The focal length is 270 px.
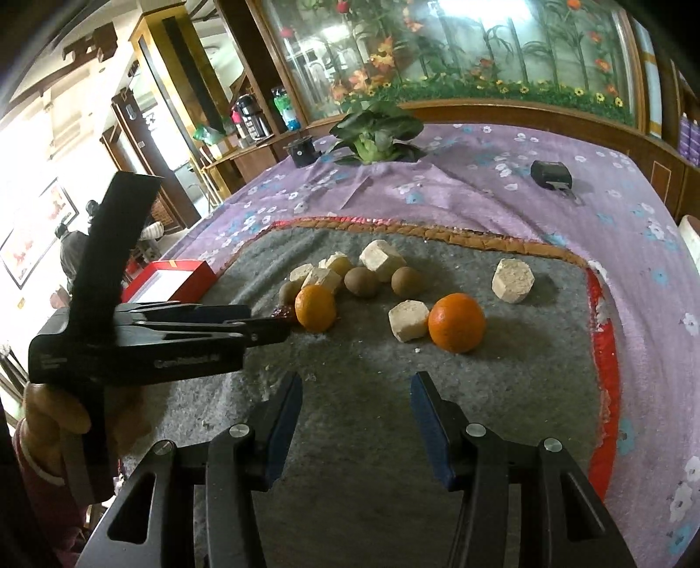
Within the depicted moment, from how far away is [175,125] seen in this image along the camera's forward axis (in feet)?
4.919

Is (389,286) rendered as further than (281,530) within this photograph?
Yes

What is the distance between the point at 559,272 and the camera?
154 millimetres

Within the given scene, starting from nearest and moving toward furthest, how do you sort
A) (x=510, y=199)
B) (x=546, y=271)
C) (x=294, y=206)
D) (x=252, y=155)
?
(x=546, y=271) < (x=510, y=199) < (x=294, y=206) < (x=252, y=155)

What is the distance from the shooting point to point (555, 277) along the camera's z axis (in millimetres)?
155

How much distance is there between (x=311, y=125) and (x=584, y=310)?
1571mm

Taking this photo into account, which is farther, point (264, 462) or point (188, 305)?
point (188, 305)

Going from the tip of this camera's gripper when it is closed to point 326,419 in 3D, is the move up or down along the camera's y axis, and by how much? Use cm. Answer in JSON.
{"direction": "down", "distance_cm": 2.9}

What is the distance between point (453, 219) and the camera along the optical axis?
234 millimetres

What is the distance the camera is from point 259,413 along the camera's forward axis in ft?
0.268

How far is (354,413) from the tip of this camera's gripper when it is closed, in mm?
31

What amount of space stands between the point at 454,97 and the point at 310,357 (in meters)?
1.298

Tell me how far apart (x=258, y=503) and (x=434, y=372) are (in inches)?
5.23

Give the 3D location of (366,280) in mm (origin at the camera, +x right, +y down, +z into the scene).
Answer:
(10, -22, 195)

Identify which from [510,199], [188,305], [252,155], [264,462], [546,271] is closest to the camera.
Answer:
[264,462]

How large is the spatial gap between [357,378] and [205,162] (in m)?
2.287

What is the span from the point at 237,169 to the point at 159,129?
2440 millimetres

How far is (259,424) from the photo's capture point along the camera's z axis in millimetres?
77

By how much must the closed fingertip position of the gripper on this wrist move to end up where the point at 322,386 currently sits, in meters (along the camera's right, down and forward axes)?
(-0.020, 0.012, 0.038)

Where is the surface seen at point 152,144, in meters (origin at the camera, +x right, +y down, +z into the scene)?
(-2.657, -2.201, 2.296)

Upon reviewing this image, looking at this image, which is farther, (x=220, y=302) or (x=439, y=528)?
(x=220, y=302)

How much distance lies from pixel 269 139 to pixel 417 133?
1.420 meters

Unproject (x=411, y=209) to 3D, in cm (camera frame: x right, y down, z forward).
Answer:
(6.1, -10.5, 26.3)

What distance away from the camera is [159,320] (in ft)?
0.508

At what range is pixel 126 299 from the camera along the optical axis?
0.372 meters

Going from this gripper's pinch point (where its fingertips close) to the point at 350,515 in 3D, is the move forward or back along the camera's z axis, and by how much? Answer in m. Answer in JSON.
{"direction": "back", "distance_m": 0.019}

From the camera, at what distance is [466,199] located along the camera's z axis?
0.245 meters
